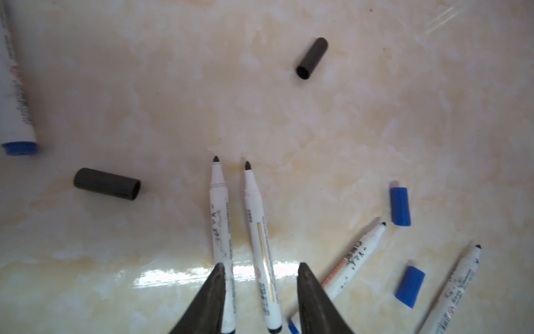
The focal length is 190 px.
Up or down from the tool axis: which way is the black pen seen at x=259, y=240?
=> down
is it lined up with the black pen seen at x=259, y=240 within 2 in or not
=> yes
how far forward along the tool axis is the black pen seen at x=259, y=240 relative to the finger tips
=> 4.4 cm
